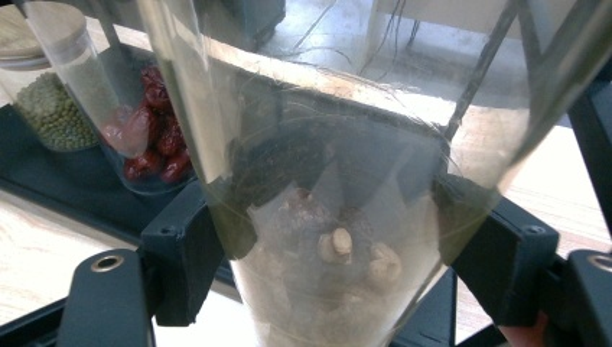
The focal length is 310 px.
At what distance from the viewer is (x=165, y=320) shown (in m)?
0.07

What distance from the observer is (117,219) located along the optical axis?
211 mm

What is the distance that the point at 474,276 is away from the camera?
0.08 metres

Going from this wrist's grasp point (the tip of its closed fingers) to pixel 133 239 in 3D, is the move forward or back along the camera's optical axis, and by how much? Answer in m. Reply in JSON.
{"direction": "forward", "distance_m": 0.084}

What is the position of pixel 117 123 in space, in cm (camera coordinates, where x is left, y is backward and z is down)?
(11.1, -18.5, -2.9)

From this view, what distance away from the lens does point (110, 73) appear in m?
0.16

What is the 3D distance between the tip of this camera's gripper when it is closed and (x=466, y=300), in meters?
0.14

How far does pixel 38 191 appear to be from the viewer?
220 mm

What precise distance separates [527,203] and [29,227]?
0.37 m

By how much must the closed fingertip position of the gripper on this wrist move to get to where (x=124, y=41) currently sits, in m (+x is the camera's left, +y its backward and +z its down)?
(0.101, -0.046, -0.074)

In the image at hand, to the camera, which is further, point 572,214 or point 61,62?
point 572,214

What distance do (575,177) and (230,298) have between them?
11.87 inches

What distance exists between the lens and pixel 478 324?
0.18 metres

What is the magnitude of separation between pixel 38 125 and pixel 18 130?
5.3 centimetres

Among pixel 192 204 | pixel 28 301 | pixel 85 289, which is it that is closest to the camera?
pixel 85 289

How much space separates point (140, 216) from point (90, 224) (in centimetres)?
3.6

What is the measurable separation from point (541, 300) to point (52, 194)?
10.86 inches

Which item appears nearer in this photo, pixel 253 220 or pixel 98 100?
pixel 253 220

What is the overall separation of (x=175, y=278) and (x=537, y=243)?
0.08 meters

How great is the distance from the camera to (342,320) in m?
0.07

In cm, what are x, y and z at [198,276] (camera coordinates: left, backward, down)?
(2.5, -7.4, 2.4)

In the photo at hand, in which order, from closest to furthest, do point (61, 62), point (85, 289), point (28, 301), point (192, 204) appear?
point (85, 289) → point (192, 204) → point (61, 62) → point (28, 301)

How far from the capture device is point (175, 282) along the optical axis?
0.07 meters

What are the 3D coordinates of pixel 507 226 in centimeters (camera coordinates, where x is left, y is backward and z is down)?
(-4.4, -6.9, 1.2)

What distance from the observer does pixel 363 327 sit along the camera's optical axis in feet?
0.25

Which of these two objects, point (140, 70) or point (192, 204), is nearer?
point (192, 204)

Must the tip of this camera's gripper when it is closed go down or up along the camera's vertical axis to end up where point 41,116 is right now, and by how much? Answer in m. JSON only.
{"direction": "up", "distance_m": 0.047}
